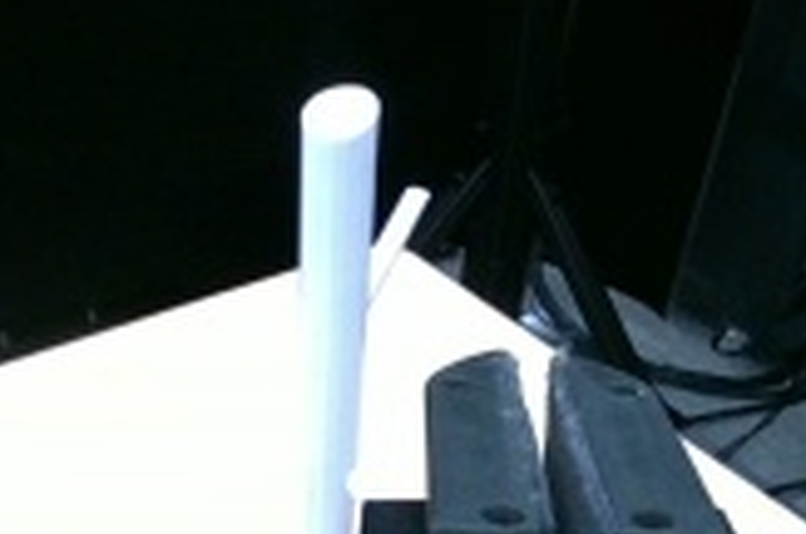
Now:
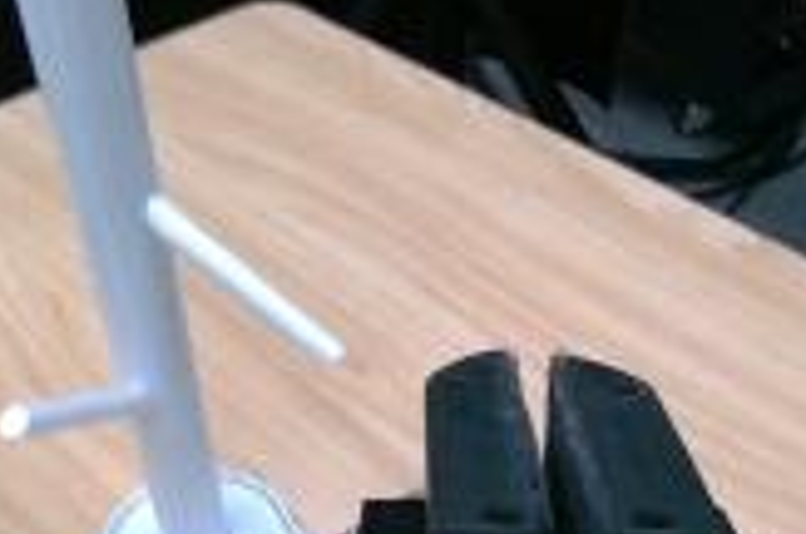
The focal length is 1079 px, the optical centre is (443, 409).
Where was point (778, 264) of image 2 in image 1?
[786, 527]
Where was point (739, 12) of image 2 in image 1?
[780, 253]
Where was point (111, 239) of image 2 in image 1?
[321, 491]
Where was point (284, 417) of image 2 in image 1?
out of view
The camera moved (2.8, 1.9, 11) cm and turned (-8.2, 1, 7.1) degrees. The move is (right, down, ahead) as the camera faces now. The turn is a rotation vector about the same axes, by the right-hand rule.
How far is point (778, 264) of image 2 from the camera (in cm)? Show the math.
Same point in image 1: (786, 527)
Lens distortion: small
Corrected for the turn = (786, 527) rotated by (8.2, -1, -7.1) degrees = (767, 331)
Disparity in y = 331 - 264 = 67 px
Pixels from centre = 331 - 409 = -78 px
Depth = (focal length * move down - pixels from centre * move ahead) / disparity = (1079 * 1.9 - (-78) * 11) / 67 = (2050.1 - (-858)) / 67 = 2908.1 / 67 = 43.4 cm
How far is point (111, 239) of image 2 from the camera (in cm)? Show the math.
Same point in image 1: (321, 491)
Lens distortion: small
Corrected for the turn = (321, 491) rotated by (8.2, -1, -7.1) degrees = (304, 352)
Disparity in x = 304 - 111 = 193 px
Pixels from centre = 304 - 443 = -139 px
Depth = (focal length * move right - pixels from centre * move ahead) / disparity = (1079 * 2.8 - (-139) * 11) / 193 = (3021.2 - (-1529)) / 193 = 4550.2 / 193 = 23.6 cm
